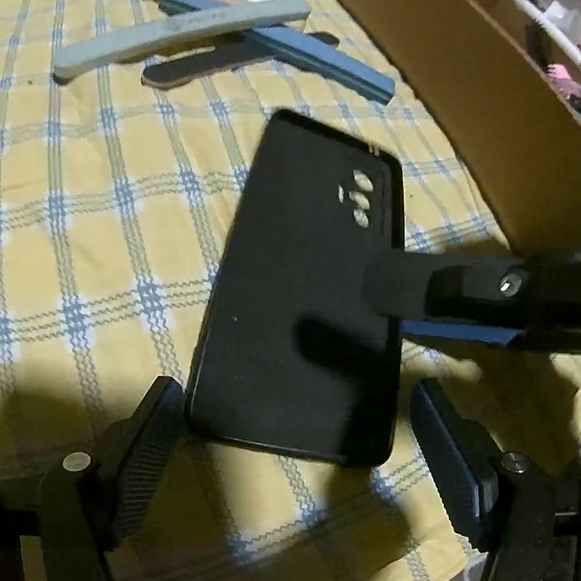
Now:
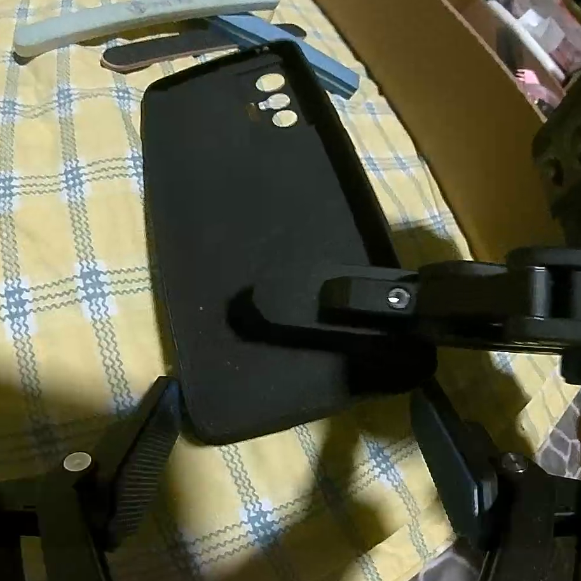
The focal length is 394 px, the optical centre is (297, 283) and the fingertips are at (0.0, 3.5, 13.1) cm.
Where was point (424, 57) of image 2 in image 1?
[456, 59]
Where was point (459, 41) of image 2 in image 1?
[490, 41]
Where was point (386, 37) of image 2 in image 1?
[417, 41]
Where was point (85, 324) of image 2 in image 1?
[144, 336]
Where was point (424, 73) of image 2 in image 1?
[457, 75]
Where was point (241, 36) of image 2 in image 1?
[276, 48]
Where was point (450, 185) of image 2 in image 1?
[489, 186]
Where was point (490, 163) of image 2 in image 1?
[527, 163]
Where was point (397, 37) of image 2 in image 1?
[428, 40]
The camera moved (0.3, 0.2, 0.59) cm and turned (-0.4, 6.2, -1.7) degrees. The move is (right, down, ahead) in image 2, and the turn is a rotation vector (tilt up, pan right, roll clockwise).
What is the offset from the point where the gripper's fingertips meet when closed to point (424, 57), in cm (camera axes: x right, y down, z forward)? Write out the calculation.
Match in image 1: (456, 59)
Lens distortion: too large to triangulate
Estimated depth ≈ 23.2 cm
Right of the camera ≈ 8.9 cm
Down from the camera ≈ -15.8 cm
From the fingertips = (right, down, depth) - fingertips = (8.9, -15.8, 23.2) - (0.0, 3.5, 13.1) = (8.9, -19.3, 10.1) cm
Would closing now pinch that exact spot? no
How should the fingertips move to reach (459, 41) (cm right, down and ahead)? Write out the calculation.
Match in image 1: (490, 41)
Lens distortion: too large to triangulate
Estimated depth ≈ 20.4 cm
Right of the camera ≈ 10.5 cm
Down from the camera ≈ -15.7 cm
From the fingertips = (right, down, depth) - fingertips = (10.5, -15.7, 20.4) - (0.0, 3.5, 13.1) = (10.5, -19.2, 7.3) cm
Would closing now pinch that exact spot? no
